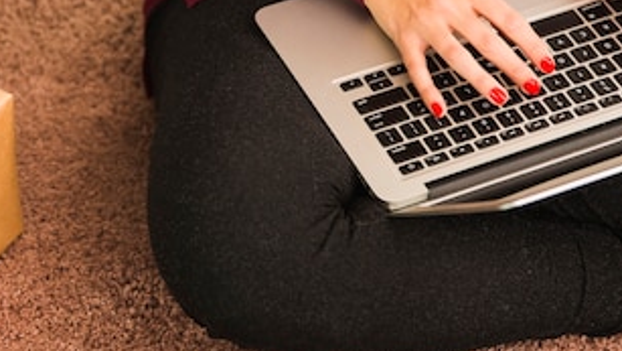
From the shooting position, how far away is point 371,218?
1144 mm

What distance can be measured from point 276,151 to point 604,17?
312mm

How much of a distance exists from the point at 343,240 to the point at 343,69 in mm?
146

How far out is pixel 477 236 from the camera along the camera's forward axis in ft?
3.86

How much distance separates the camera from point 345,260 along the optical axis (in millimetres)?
1135

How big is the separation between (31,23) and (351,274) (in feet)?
2.05

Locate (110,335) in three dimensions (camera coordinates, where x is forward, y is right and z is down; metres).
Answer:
(1.31, -0.19, 0.15)

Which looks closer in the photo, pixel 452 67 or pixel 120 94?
pixel 452 67

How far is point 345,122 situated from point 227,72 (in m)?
0.12

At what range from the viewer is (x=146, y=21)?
53.8 inches

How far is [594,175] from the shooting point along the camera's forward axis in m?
1.09

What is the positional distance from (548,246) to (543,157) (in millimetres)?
113

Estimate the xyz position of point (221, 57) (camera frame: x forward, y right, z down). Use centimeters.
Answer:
(120, -8, -10)

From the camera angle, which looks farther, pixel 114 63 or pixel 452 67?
pixel 114 63

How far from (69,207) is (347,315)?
398 mm

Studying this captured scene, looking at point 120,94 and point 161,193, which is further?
point 120,94

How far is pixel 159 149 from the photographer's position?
1214 millimetres

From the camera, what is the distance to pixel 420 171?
111 centimetres

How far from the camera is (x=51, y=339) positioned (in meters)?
1.30

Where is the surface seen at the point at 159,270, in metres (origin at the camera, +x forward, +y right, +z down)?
(1.29, -0.14, 0.09)

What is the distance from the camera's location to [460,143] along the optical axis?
113 cm
